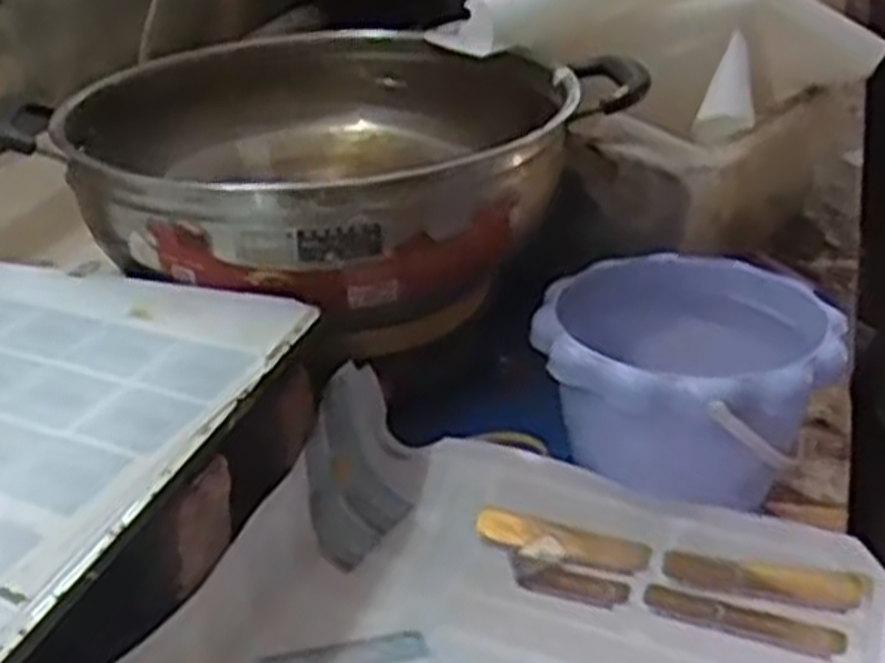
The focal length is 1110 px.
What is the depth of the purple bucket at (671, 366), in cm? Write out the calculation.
Edges: (530, 343), (848, 343)
Physical size ≈ 18.5 cm
Size in pixels = 848 - 530 = 318 px
Depth = focal length * physical size / size in pixels = 1110 * 18.5 / 318 = 64.6 cm
